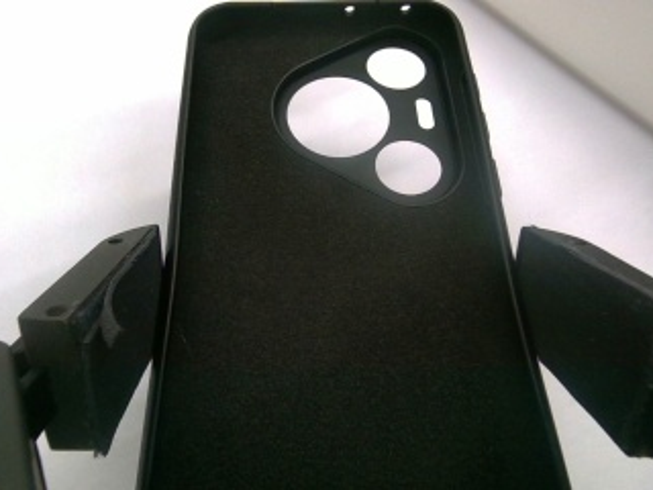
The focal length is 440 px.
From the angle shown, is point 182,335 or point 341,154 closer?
point 182,335

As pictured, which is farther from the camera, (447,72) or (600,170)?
(600,170)

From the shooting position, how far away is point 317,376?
0.086 meters

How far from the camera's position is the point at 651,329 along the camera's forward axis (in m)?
0.064

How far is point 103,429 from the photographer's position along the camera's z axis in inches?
2.70

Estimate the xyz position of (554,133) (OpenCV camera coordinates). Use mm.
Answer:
(104, -51, 212)

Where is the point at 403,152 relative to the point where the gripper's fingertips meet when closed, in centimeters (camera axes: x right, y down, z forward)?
(2.9, -4.0, 7.0)

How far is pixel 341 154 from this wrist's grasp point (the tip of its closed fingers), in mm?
84

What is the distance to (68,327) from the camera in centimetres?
5.9

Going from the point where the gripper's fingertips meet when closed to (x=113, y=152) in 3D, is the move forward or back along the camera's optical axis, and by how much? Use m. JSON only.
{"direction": "forward", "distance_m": 0.057}

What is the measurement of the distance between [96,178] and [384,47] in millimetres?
114

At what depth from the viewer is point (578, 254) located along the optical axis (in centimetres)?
7.7

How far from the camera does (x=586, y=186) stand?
19.7 cm

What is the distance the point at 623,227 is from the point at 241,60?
0.540 ft

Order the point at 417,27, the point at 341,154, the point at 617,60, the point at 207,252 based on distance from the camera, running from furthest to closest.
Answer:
the point at 617,60 > the point at 341,154 > the point at 417,27 > the point at 207,252

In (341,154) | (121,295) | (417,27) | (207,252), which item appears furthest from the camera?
(341,154)

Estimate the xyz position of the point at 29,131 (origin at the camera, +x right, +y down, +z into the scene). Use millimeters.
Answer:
(-119, -46, 168)

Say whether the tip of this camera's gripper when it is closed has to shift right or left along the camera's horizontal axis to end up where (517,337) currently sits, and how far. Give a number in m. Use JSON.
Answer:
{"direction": "right", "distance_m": 0.036}

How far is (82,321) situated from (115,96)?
0.156m

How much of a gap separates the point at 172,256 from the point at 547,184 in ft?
0.540

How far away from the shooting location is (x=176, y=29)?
214mm

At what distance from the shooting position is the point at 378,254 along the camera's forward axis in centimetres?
9.5

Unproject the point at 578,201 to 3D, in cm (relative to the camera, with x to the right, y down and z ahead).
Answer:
(10.4, -1.8, 19.2)

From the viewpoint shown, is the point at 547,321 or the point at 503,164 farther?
the point at 503,164

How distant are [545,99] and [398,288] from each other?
179 mm

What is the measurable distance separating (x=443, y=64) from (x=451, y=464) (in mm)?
92

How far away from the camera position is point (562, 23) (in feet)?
0.743
